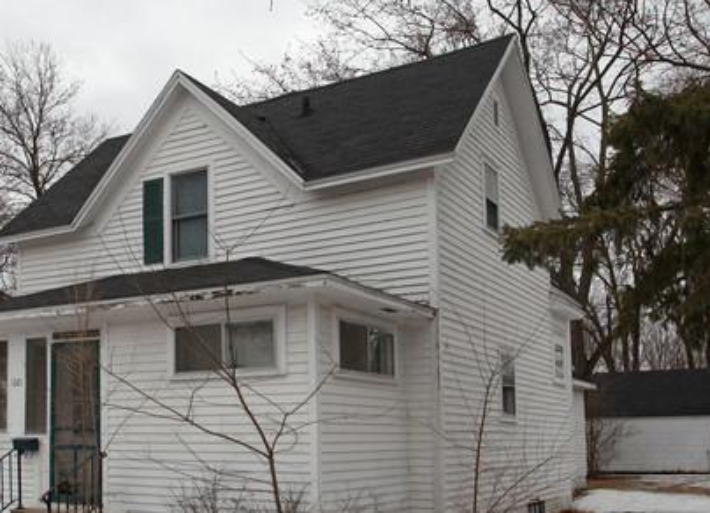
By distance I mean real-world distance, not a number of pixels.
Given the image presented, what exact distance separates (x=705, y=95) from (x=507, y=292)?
18.4 feet

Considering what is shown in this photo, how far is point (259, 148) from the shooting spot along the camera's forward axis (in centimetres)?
1208

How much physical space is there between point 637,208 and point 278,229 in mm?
5057

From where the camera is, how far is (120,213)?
43.6ft

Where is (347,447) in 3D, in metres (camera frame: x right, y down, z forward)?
(-0.09, 2.19, 9.86)

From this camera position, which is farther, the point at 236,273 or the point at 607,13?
the point at 607,13

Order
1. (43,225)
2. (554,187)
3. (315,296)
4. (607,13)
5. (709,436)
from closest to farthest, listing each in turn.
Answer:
(315,296) → (43,225) → (554,187) → (607,13) → (709,436)

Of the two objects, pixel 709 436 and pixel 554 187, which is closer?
pixel 554 187

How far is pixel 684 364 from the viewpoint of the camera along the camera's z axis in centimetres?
5243

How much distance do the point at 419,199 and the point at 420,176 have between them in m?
0.29

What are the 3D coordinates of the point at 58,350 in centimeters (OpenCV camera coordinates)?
(-391, 124, 1112)

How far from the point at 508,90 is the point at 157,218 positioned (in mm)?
6234

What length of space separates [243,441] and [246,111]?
21.5 feet

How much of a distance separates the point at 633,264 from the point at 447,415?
3075mm

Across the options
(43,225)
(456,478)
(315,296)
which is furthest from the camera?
(43,225)

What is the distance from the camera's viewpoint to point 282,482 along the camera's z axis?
9.43 meters

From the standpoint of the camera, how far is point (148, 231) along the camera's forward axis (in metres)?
12.9

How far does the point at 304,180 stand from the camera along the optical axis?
38.5ft

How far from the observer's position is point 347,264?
11.6 m

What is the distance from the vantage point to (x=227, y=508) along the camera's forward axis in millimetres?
9542

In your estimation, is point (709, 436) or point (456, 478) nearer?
point (456, 478)

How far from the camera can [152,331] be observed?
10586mm

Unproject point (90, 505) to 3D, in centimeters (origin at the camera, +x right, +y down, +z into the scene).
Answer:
(-326, 307, 1034)
